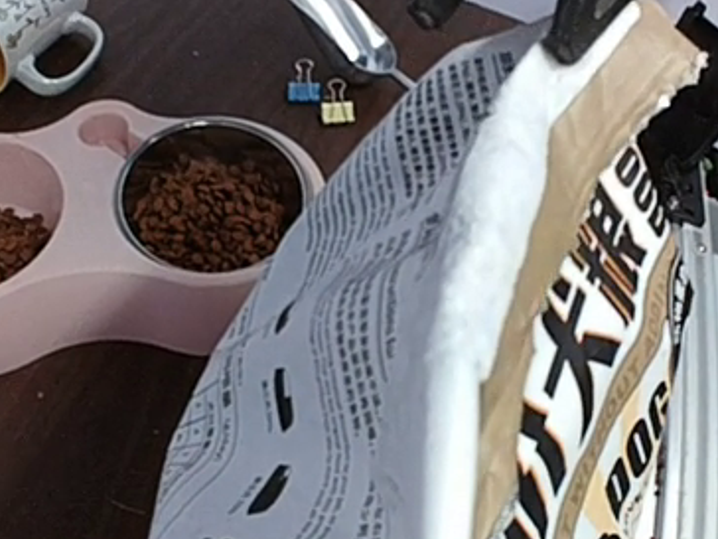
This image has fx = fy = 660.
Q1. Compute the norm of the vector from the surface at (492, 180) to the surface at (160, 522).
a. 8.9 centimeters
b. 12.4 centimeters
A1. b

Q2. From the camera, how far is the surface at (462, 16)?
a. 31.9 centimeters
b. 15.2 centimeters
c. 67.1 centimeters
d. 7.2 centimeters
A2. c

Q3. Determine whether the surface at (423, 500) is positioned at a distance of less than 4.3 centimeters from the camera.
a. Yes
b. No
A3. b

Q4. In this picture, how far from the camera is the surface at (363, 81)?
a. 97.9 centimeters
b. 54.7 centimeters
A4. b

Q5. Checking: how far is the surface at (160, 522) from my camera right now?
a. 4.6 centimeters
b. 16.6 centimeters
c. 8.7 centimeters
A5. b

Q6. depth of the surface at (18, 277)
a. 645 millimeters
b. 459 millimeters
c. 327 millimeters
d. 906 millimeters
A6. c

